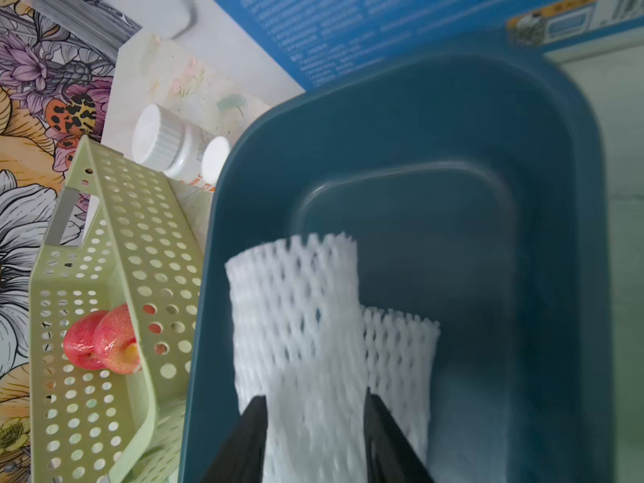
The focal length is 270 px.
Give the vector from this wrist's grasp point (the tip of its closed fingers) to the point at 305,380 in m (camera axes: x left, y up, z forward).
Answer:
(0.005, 0.005, 0.008)

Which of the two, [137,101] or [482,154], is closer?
[482,154]

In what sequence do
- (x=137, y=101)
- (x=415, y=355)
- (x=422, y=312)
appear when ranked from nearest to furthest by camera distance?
(x=415, y=355), (x=422, y=312), (x=137, y=101)

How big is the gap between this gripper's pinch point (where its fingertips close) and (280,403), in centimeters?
1.6

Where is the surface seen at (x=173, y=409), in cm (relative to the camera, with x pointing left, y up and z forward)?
(8.2, -8.6, 14.3)

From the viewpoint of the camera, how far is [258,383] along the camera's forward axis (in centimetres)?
10.6

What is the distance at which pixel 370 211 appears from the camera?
176 mm

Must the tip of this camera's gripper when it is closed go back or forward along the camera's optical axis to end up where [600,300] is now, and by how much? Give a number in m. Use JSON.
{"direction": "back", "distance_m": 0.024}

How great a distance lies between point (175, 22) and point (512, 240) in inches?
7.25

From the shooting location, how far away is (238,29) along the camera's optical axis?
0.422 ft

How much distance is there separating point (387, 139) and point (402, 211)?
0.040 meters

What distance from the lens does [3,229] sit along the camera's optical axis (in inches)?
17.39

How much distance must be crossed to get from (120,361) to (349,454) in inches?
9.49

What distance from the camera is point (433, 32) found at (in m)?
0.119

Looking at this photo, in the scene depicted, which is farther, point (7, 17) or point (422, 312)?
point (7, 17)

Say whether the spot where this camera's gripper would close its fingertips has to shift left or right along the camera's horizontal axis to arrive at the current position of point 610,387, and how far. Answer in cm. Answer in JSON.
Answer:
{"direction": "right", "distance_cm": 7.1}

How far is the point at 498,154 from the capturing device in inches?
4.93

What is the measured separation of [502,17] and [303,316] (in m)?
0.134

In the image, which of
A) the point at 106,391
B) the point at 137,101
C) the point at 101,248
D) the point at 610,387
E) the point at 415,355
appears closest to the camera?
the point at 610,387

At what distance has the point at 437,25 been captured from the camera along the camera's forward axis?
116 millimetres

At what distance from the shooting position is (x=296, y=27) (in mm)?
124

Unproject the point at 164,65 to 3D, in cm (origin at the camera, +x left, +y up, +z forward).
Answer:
(23.1, 23.9, 39.9)

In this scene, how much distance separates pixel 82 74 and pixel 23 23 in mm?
86

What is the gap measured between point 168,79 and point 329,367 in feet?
1.438

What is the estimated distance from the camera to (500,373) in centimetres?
12.5

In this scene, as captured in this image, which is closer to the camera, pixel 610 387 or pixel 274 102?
pixel 610 387

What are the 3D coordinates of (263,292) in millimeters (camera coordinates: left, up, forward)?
(25, -20, 112)
